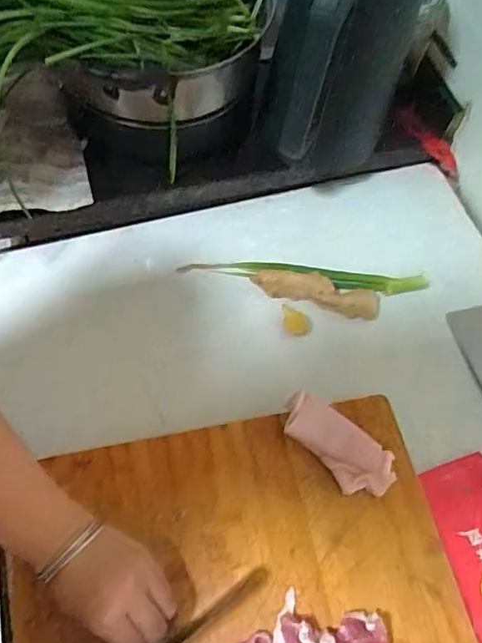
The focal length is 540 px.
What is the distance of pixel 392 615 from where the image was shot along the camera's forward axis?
456mm

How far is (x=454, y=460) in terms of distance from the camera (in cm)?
54.6

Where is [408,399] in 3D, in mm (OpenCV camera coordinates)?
(173, 81, 573)

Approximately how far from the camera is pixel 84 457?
1.673 feet

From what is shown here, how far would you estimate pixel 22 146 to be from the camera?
0.620m

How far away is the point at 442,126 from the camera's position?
68.6 cm

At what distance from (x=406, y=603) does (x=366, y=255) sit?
0.359 metres

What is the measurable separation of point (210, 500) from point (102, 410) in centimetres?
15.4

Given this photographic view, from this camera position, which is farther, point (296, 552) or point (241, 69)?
point (241, 69)

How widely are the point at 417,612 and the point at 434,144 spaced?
1.723ft

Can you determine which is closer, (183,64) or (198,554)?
(198,554)

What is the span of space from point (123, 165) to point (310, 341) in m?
0.294

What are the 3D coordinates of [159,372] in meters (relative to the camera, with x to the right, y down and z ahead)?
(-0.088, 0.054, 0.577)

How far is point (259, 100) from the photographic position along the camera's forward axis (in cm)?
57.5

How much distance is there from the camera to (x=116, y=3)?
0.483m

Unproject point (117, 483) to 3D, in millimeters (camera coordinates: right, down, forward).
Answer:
(-114, 148, 490)

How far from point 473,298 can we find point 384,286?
10.0 cm

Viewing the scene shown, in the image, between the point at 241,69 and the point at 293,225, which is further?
the point at 293,225

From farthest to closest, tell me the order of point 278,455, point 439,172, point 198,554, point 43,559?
point 439,172 > point 278,455 > point 198,554 > point 43,559

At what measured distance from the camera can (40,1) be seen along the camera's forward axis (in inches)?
17.54

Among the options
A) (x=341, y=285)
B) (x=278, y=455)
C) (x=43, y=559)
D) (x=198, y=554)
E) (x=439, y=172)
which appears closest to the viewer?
(x=43, y=559)

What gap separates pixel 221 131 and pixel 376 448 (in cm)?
36.5

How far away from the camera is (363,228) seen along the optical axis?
2.143 ft
